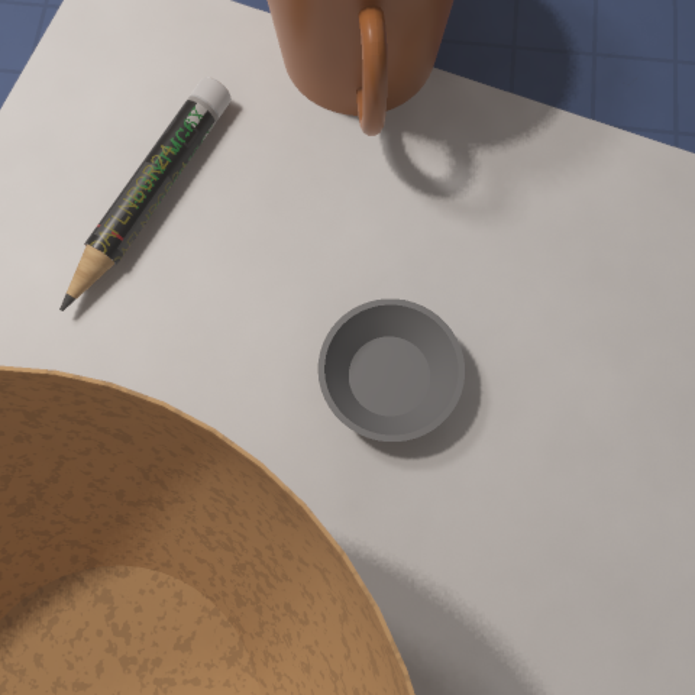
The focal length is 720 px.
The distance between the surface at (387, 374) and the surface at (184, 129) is 15.0 cm.
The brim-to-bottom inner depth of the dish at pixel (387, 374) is 1.5 cm.
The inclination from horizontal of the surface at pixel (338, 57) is 86°.
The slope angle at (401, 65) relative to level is 85°.
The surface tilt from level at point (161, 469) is 66°.
